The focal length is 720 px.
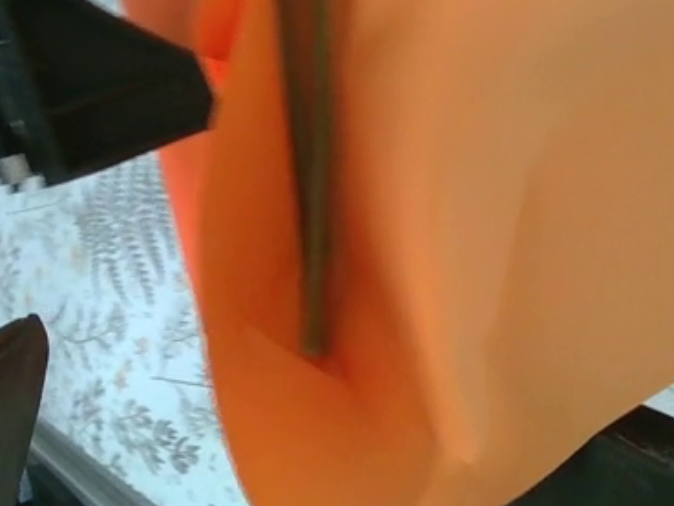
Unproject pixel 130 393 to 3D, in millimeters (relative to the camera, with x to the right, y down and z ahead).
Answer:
(-121, 82, 410)

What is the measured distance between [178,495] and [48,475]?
212 millimetres

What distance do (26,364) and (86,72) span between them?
0.14 meters

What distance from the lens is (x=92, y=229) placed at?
1.439ft

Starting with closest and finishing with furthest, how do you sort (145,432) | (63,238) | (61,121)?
(61,121)
(145,432)
(63,238)

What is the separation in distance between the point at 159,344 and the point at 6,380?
26.0cm

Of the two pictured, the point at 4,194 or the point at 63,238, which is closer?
the point at 63,238

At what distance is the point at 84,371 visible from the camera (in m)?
0.46

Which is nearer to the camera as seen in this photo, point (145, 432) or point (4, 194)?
point (145, 432)

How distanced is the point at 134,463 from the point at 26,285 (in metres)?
0.21

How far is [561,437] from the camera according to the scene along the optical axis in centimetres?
10.1

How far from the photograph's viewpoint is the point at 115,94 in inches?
9.68

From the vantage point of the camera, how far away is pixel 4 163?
0.23 m

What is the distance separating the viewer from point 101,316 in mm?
434

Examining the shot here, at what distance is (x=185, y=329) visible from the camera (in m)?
0.35

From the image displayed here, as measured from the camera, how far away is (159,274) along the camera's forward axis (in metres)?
0.37

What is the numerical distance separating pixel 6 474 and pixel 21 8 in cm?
16.4

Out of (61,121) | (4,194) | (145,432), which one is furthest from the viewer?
(4,194)

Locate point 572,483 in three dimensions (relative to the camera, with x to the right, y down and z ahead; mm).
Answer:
(31, 30, 98)

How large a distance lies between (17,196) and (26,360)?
46.9cm

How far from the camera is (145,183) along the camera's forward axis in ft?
1.24

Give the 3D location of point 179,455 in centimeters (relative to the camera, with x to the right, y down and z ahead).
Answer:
(-8.2, 10.5, 36.6)
